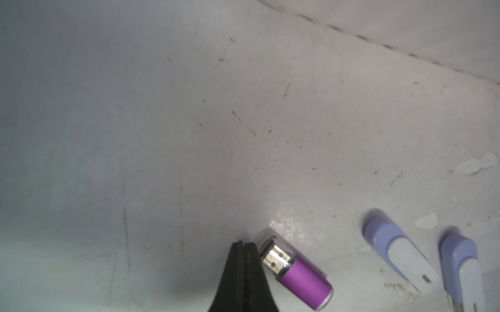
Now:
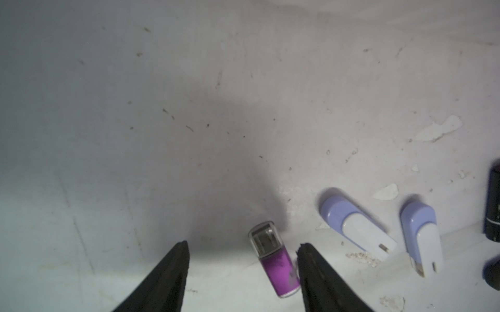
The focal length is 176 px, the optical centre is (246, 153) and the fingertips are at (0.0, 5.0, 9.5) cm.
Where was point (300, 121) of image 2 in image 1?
[353, 138]
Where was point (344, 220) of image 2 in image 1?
[390, 243]
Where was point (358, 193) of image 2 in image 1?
[400, 218]
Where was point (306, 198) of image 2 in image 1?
[351, 217]
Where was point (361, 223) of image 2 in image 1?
[406, 248]
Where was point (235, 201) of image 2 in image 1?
[283, 211]
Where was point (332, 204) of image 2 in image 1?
[379, 225]
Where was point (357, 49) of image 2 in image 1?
[408, 81]
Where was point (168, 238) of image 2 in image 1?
[212, 242]
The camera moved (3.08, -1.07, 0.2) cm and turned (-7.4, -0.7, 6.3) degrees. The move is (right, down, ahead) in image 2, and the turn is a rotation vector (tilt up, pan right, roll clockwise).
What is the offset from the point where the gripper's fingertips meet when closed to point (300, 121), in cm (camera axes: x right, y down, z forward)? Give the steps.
In image 1: (353, 138)
Lens distortion: small
Corrected for the turn = (353, 138) rotated by (7.4, 0.7, -6.3) degrees = (355, 102)
Disparity in x = 355 - 300 = 55 px
Pixels from centre = 355 - 246 = 109 px
Depth = (focal length * move right - pixels from centre * move ahead) / disparity = (176 * 3.08 - 109 * 0.2) / 55 = (542.08 - 21.8) / 55 = 520.28 / 55 = 9.5 cm
Right of the camera = (x - centre x) * depth / focal length = (300 - 246) * 9.5 / 176 = 2.9 cm
Down from the camera = (y - centre y) * depth / focal length = (121 - 153) * 9.5 / 176 = -1.7 cm
From the fingertips = (right, down, depth) - fingertips = (2.9, -1.7, 9.5) - (0.0, 5.0, 9.5) = (2.9, -6.7, 0.0) cm
Between the fingers? no
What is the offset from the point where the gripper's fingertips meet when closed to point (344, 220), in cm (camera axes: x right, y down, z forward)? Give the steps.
In image 1: (390, 243)
Lens distortion: small
Corrected for the turn = (390, 243) rotated by (7.4, 0.7, -6.3) degrees = (394, 201)
Disparity in x = 394 - 344 = 50 px
Pixels from centre = 394 - 246 = 148 px
Depth = (focal length * move right - pixels from centre * move ahead) / disparity = (176 * 3.08 - 148 * 0.2) / 50 = (542.08 - 29.6) / 50 = 512.48 / 50 = 10.2 cm
Right of the camera ~ 5.7 cm
Down from the camera ~ 3.6 cm
From the fingertips = (right, down, depth) - fingertips = (5.7, 3.6, 10.2) - (0.0, 5.0, 9.5) = (5.7, -1.4, 0.7) cm
Between the fingers? no
